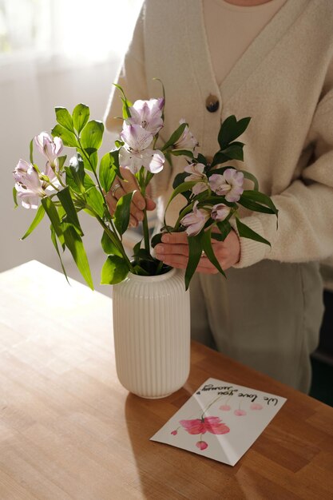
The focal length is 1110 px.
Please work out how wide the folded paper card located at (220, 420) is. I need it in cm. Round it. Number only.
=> 14
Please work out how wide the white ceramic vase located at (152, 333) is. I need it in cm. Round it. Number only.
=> 12
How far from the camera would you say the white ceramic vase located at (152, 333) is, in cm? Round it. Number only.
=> 177
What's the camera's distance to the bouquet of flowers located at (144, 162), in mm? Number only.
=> 1634
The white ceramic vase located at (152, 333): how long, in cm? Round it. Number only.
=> 19
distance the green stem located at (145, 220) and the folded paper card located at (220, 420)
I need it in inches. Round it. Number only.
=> 14
